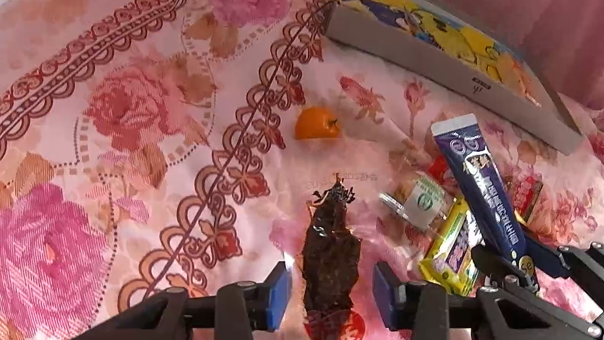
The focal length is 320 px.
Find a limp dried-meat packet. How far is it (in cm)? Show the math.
Location: (330, 269)
Edge pixels: (301, 268), (358, 266)
Size in the image = sqrt((358 - 301)^2 + (268 - 266)^2) = 57 px
Physical size: about 2.6 cm
Distance from the camera = focal length * physical size / size in the image = 320 * 2.6 / 57 = 14.6 cm
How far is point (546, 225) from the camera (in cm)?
33.2
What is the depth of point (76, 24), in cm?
21.3
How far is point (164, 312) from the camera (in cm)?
7.7
